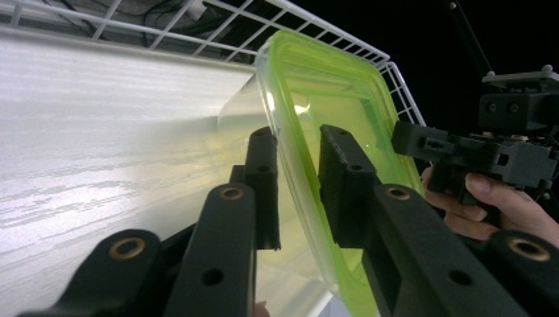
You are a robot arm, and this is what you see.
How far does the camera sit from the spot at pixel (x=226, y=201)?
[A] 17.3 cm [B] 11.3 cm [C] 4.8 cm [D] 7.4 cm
[D] 7.4 cm
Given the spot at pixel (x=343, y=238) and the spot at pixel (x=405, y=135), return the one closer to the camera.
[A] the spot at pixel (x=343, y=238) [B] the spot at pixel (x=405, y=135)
[A] the spot at pixel (x=343, y=238)
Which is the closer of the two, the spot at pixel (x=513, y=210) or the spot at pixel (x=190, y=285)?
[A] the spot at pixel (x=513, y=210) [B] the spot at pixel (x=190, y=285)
[B] the spot at pixel (x=190, y=285)
